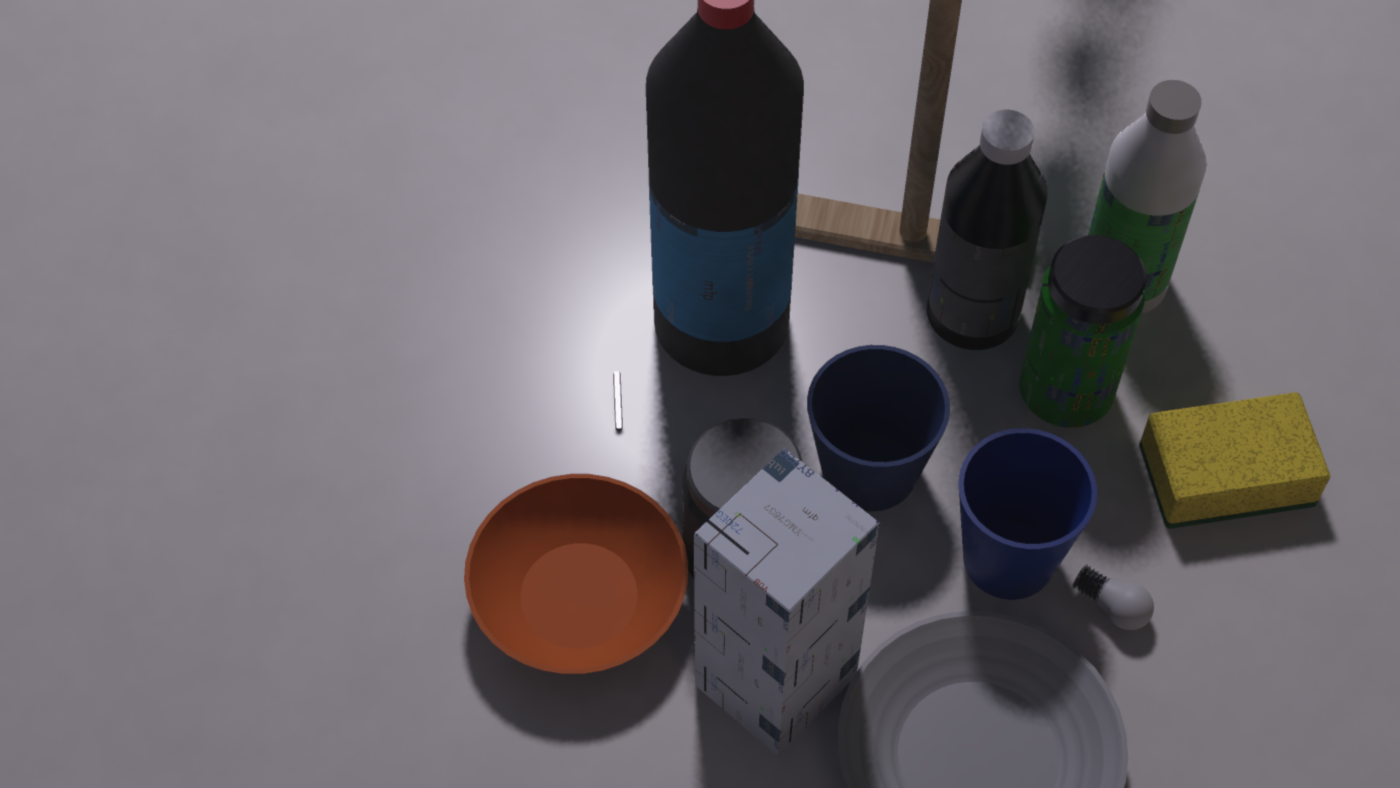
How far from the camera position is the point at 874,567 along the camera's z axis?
1.278m

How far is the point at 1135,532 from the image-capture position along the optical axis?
129.0cm

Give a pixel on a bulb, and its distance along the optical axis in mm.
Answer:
[1117, 598], 1240 mm

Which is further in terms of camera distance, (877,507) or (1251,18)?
(1251,18)

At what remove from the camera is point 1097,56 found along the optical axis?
1489mm

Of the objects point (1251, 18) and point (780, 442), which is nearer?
point (780, 442)

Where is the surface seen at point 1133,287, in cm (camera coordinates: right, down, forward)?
(25.0, -6.2, 122.5)

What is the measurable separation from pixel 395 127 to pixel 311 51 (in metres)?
0.094

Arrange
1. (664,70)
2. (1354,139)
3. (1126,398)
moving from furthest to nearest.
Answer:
(1354,139) > (1126,398) > (664,70)

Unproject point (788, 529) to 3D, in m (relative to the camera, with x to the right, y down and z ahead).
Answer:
(0.045, 0.069, 1.078)

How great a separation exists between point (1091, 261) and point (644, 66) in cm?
39.6

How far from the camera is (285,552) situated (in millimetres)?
1283

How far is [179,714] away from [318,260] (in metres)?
0.326

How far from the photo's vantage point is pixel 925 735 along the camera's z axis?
121.6 centimetres

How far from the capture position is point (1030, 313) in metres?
1.375

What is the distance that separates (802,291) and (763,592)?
365 mm

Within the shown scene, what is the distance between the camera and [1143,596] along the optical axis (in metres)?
1.238

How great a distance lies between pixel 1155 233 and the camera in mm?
1296
